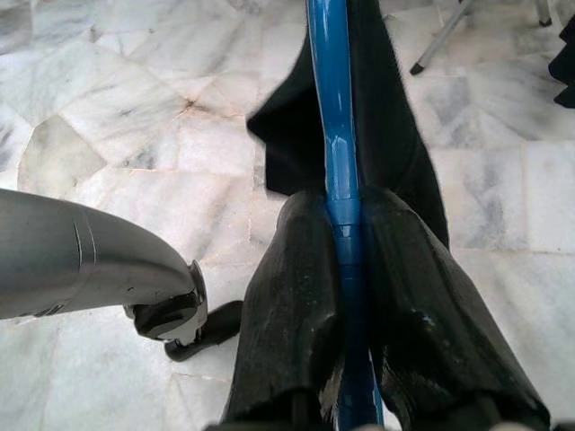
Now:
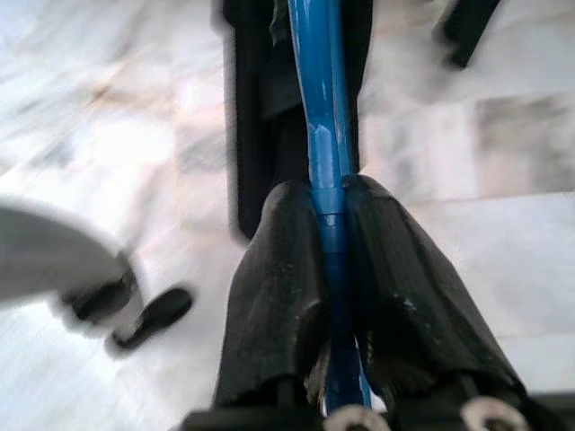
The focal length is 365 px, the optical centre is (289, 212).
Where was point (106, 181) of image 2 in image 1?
[185, 187]
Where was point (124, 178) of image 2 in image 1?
[202, 185]
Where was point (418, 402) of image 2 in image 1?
on the gripper
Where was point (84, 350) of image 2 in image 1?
[144, 348]
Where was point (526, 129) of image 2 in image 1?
out of view
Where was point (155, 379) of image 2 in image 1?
[206, 391]
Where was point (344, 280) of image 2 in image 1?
on the gripper
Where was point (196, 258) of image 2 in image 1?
hidden
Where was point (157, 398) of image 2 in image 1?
[205, 410]
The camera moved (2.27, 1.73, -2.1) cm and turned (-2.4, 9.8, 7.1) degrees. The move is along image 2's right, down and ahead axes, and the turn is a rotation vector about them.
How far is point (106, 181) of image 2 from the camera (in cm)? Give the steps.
In image 1: (185, 187)
Lens distortion: small
Without the rotation = (185, 187) rotated by (2.4, -9.8, -7.1) degrees = (109, 187)
Shift in y = 187 − 181 = 6 px, too small to triangulate
Depth ≈ 88.7 cm
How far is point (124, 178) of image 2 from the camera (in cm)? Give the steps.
In image 1: (202, 185)
Lens distortion: small
Without the rotation = (202, 185) rotated by (2.4, -9.8, -7.1) degrees = (128, 183)
Shift in y = 183 − 178 = 5 px, too small to triangulate
Depth ≈ 88.5 cm
